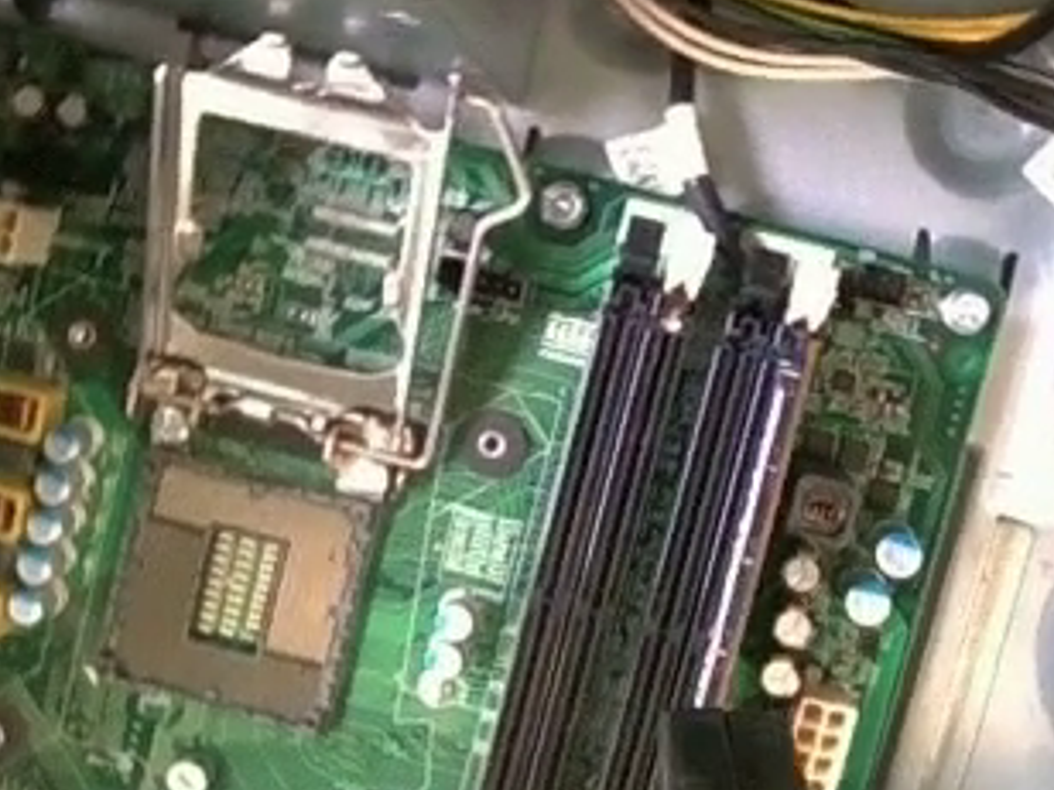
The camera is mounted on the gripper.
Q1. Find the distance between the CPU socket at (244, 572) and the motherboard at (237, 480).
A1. 0.017 metres

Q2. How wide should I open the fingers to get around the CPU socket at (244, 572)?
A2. 0.042 metres

